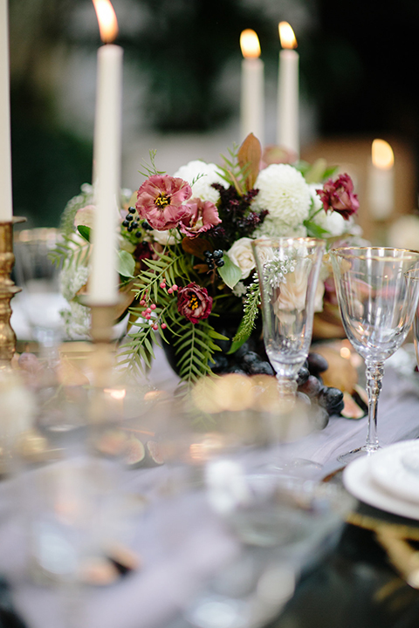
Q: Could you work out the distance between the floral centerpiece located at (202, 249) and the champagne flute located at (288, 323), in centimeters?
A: 13.9
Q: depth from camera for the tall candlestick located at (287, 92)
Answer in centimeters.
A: 107.7
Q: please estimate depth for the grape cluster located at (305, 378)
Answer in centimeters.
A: 83.4
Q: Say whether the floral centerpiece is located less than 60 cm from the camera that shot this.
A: No
